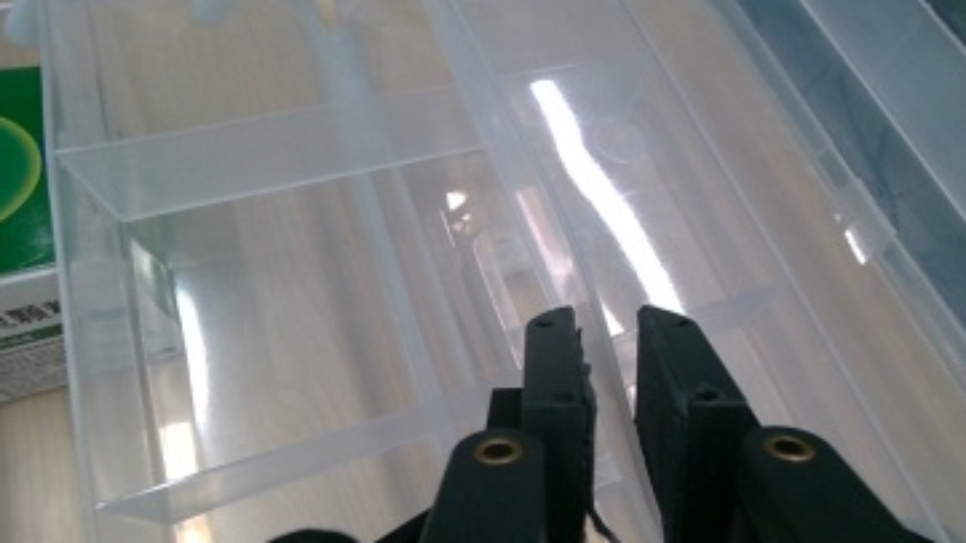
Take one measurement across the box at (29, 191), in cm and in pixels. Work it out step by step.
Physical size: about 12.2 cm
Endpoints: (29, 70), (29, 394)
Apparent size = 394 - 70 = 324 px
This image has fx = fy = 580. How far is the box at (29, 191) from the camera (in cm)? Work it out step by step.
Distance = focal length * physical size / apparent size = 580 * 12.2 / 324 = 21.8 cm
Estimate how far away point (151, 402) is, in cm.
22.6
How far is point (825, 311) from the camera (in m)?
0.30
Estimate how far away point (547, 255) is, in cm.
27.8
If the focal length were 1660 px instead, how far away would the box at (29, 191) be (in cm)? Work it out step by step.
Distance = focal length * physical size / apparent size = 1660 * 12.2 / 324 = 62.5 cm
